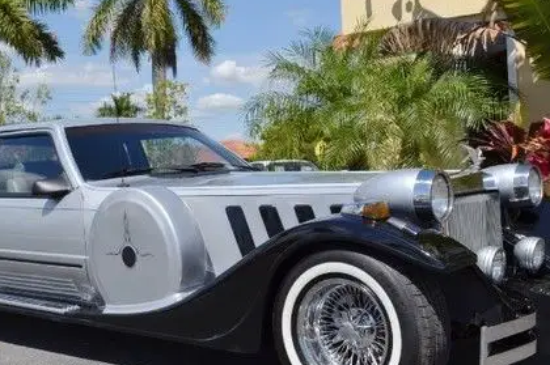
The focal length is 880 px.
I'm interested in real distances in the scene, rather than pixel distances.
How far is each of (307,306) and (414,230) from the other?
0.68m

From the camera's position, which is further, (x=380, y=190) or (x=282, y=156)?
(x=282, y=156)

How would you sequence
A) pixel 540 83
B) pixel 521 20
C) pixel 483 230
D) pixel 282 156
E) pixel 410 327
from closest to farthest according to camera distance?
1. pixel 410 327
2. pixel 483 230
3. pixel 521 20
4. pixel 540 83
5. pixel 282 156

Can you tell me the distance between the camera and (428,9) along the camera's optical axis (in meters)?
14.8

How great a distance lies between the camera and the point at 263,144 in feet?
51.4

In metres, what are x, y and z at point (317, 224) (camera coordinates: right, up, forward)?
(0.21, -0.20, 4.27)

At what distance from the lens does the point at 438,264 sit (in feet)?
12.8

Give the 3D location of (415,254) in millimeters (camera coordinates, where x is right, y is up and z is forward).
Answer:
(632, -324, 3960)

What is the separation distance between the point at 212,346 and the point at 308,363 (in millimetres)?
592

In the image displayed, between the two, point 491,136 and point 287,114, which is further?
point 287,114

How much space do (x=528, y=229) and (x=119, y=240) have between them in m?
2.51

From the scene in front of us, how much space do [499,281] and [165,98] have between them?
18.3 meters

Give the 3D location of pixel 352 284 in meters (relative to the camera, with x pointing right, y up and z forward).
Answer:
(0.37, -0.49, 4.23)

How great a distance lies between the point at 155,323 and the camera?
489cm

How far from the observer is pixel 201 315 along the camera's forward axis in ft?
15.4

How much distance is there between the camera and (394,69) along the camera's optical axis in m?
12.8

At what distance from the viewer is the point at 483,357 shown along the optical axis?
13.1 ft

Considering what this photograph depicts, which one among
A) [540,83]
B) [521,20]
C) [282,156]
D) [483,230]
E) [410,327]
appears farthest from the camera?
[282,156]

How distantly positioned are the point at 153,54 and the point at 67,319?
1917 centimetres

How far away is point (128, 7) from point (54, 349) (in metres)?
19.3

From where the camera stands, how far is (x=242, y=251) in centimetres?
497

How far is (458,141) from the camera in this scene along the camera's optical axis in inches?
484

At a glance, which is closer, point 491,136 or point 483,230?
point 483,230
